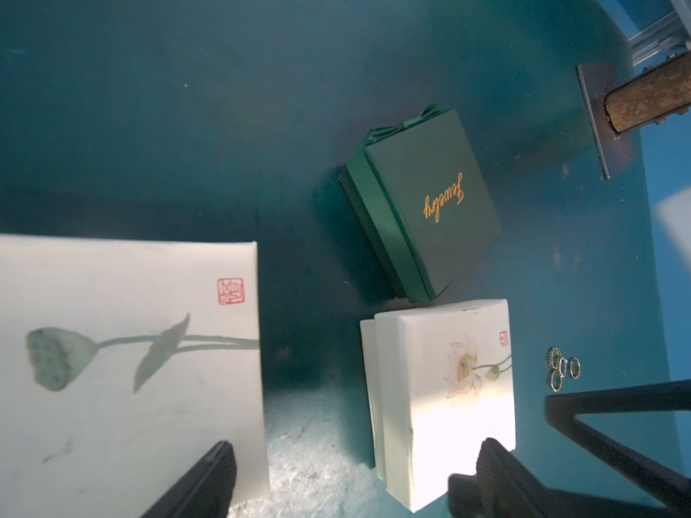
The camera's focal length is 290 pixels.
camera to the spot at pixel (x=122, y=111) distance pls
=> 12.7 centimetres
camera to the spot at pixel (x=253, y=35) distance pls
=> 16.0 centimetres
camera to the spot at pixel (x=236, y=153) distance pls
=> 14.7 centimetres
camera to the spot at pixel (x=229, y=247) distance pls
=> 10.7 centimetres
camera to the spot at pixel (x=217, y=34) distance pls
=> 15.1 centimetres
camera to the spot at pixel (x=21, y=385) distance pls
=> 7.7 centimetres
